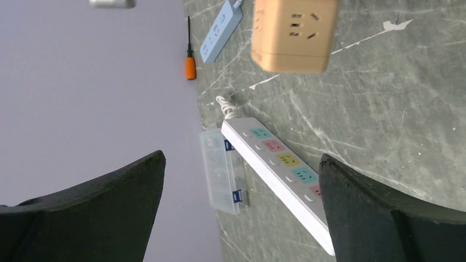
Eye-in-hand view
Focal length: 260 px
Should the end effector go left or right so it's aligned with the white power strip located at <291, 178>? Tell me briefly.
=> right
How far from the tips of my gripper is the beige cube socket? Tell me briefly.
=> 0.111 m in a straight line.
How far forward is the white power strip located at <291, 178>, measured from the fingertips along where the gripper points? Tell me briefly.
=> 0.105 m along the approach axis.
